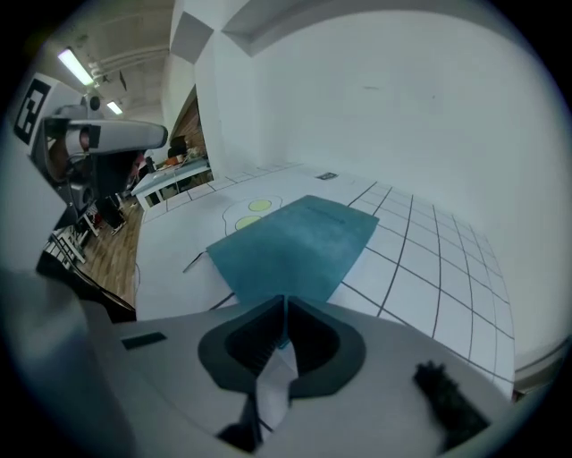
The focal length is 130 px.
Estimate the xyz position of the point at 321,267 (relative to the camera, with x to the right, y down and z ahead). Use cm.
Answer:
(3.8, 4.3, 14.5)

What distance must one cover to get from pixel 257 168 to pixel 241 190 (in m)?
0.220

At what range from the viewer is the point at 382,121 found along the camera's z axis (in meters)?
0.274

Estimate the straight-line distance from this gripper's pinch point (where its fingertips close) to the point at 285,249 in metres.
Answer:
0.066

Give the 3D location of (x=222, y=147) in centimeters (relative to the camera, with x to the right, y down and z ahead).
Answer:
(-34.5, -43.5, 60.7)

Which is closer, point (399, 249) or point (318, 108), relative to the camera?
point (399, 249)

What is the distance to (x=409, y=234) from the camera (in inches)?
7.25

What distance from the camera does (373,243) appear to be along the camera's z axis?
17.4cm

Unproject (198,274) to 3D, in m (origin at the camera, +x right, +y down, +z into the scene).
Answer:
(-0.109, 0.055, 0.144)

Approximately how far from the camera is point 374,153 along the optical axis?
341mm

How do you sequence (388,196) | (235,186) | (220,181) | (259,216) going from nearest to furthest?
(259,216), (388,196), (235,186), (220,181)

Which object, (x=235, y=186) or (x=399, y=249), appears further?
(x=235, y=186)

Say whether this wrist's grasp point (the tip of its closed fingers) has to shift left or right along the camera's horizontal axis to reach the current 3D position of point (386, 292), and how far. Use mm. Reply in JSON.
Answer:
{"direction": "right", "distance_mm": 113}

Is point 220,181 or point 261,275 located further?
point 220,181

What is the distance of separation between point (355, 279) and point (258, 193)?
26.8 cm

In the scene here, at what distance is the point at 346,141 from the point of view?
0.382 meters

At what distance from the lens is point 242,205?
0.887 feet

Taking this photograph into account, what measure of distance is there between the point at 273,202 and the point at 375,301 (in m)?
0.237

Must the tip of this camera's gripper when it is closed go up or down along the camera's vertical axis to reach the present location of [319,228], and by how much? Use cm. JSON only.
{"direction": "up", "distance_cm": 5.4}

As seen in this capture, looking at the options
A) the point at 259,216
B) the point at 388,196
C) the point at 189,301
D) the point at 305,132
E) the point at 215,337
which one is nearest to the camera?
the point at 215,337

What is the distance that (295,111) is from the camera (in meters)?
0.442

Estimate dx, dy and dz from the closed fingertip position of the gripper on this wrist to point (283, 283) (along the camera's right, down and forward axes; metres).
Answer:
(0.003, 0.001, 0.025)

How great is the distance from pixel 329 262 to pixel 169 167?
1.617 metres

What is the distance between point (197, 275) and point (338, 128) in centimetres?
54.0

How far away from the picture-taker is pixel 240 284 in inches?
5.17

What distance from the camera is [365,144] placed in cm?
34.5

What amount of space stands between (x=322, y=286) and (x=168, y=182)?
120.2 centimetres
